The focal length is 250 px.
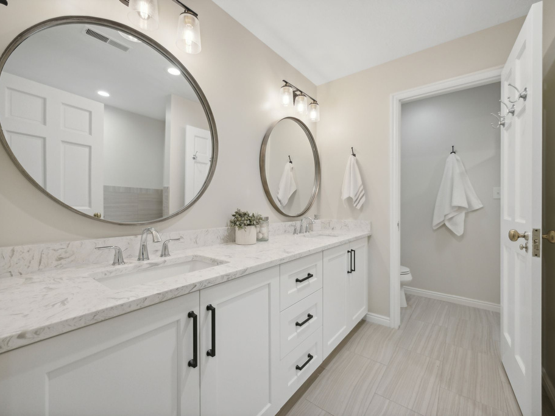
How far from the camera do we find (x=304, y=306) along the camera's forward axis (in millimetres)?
1407

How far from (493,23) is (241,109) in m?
1.94

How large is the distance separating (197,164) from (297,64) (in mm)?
1521

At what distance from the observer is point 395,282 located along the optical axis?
2273mm

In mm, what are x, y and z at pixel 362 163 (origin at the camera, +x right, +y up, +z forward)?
(808, 422, 2441)

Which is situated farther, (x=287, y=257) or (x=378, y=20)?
(x=378, y=20)

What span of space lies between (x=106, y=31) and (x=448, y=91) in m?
2.42

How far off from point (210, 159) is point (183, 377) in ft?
3.82

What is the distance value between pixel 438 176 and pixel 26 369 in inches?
135

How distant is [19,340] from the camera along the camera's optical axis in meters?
0.51

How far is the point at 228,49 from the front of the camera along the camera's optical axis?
175cm

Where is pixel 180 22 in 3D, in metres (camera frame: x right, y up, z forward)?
(-0.51, 0.97, 1.31)

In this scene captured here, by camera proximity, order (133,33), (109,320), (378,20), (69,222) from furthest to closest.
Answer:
(378,20) > (133,33) > (69,222) > (109,320)

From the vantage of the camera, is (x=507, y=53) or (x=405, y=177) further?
(x=405, y=177)

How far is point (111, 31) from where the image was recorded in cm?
116

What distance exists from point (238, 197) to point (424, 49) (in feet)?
6.62

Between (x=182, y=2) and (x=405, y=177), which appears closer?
(x=182, y=2)

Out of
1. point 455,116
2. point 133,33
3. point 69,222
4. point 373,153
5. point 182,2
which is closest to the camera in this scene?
point 69,222

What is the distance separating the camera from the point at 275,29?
1.91 metres

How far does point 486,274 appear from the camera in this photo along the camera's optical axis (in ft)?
8.72

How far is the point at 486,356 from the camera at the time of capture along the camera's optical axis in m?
1.84

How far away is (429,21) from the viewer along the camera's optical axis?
6.09ft

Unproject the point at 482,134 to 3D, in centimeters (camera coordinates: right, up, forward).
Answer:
(212, 75, 269)
